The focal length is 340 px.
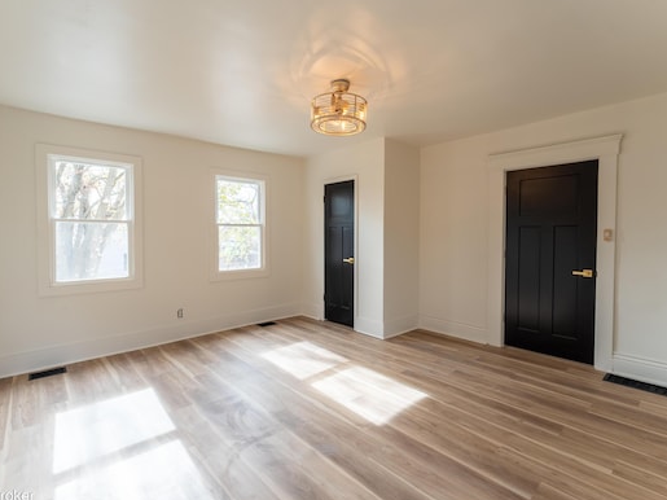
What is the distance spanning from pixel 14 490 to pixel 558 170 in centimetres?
509

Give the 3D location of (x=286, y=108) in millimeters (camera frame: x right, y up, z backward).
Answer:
(-462, 1359, -3205)

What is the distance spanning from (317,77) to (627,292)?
11.4 feet

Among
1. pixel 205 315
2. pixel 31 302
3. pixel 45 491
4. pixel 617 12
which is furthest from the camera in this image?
pixel 205 315

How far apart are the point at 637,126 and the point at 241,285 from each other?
15.3 feet

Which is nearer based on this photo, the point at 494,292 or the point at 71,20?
the point at 71,20

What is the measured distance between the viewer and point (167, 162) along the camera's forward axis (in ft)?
13.1

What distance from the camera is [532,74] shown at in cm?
272

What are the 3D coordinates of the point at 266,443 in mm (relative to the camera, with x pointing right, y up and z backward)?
(-450, -1259, -2205)

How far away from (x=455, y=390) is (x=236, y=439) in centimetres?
188

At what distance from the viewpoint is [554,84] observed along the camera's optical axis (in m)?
2.94

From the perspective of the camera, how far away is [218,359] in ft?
11.7

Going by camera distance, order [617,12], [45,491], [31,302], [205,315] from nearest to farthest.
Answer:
[45,491] → [617,12] → [31,302] → [205,315]

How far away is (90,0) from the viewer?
5.38 ft

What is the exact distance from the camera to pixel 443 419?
2.60 meters

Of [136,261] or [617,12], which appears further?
[136,261]

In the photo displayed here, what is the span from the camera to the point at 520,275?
4176mm

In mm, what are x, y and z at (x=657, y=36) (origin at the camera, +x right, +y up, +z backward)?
(1987, 1323, -2285)

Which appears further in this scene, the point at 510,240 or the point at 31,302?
the point at 510,240

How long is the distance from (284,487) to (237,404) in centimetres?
97

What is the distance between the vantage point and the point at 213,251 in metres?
4.47

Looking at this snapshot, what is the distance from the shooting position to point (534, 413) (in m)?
2.73

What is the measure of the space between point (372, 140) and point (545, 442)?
3.51 meters
